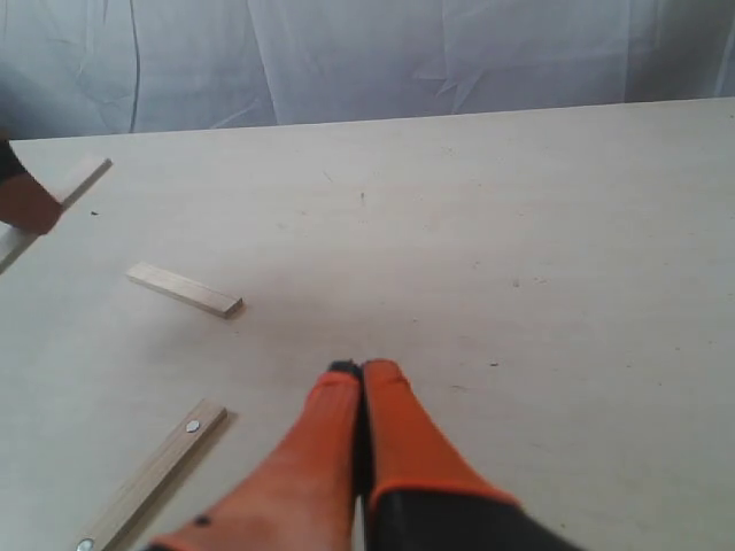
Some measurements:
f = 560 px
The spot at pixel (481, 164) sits 0.55 m from the camera.
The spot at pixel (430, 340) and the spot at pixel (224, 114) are 0.57 m apart.
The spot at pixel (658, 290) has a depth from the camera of 0.38 m.
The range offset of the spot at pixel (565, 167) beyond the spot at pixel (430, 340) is 0.16 m.
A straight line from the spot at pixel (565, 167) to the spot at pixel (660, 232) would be 0.12 m long.
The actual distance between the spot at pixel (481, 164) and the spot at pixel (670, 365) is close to 0.28 m.
